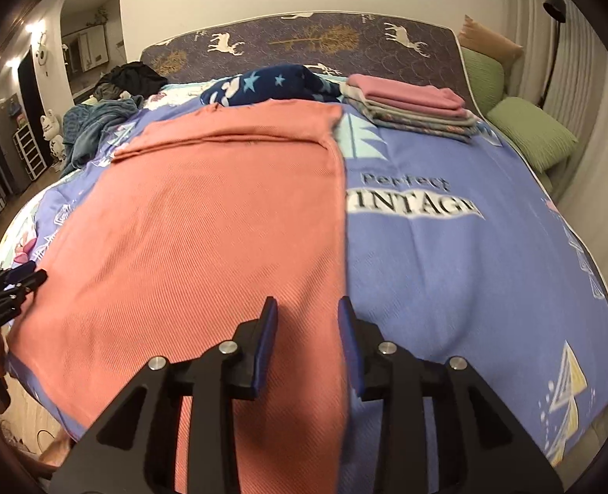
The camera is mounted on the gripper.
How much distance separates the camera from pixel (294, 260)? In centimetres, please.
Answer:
15.7 cm.
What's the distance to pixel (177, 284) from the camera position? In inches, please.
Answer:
5.5 in.
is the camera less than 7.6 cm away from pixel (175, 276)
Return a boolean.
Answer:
False
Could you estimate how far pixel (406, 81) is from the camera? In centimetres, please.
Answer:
82.1 cm.
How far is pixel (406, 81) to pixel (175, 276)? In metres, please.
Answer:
1.166 m.
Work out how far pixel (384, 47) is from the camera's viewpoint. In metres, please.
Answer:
0.819 m.
